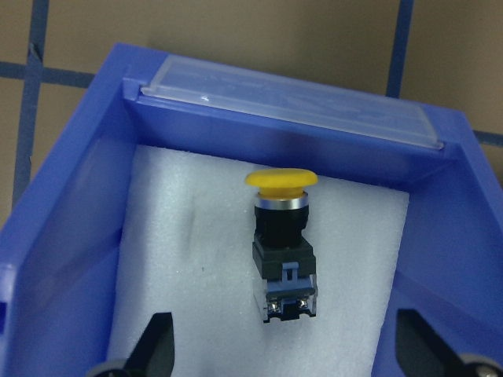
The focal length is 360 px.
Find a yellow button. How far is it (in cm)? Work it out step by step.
Position in the image: (278, 184)
Endpoints: (249, 184), (316, 182)
Span in the image = √((316 − 249)² + (184 − 182)²) = 67 px
Physical span ≈ 3.5 cm
Depth = focal length × physical span ÷ span in the image = 360 × 3.5 ÷ 67 = 18.8 cm
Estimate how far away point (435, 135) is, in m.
0.197
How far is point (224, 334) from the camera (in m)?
0.226
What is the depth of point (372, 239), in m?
0.232
